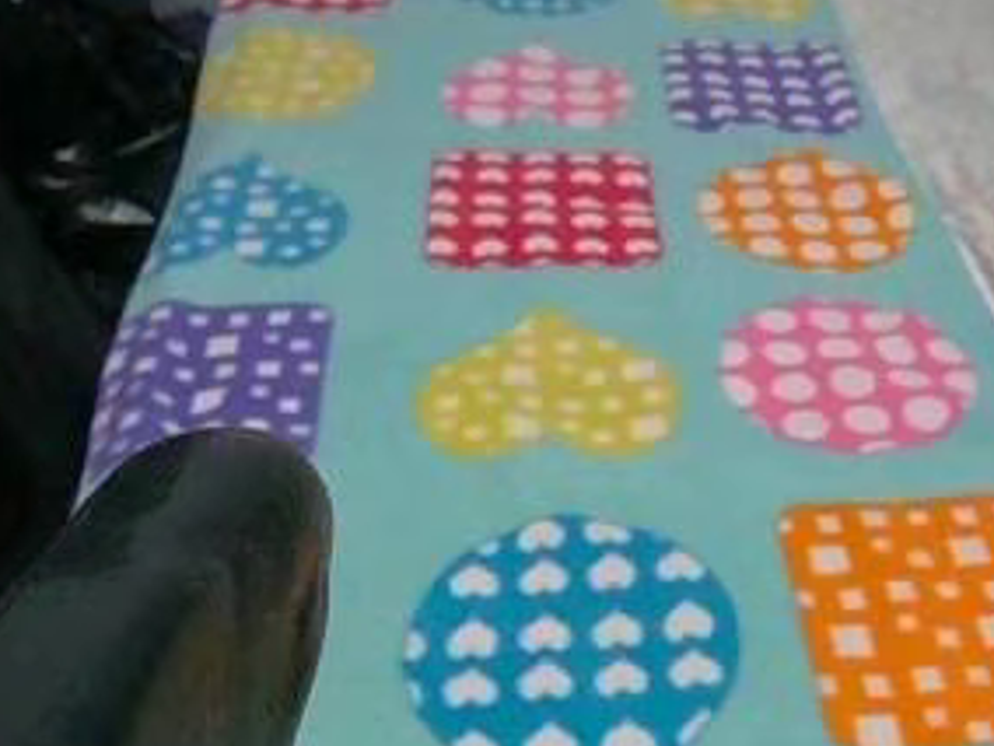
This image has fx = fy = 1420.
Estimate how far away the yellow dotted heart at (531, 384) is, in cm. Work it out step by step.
Real span ≈ 12.4 cm
Edge pixels: (424, 387), (676, 381)
Span in the image = √((676 - 424)² + (387 - 381)²) = 252 px
Depth = focal length × real span / span in the image = 1420 × 12.4 / 252 = 69.9 cm
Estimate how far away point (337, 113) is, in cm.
90.6
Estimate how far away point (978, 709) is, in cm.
55.5
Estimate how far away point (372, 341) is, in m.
0.72
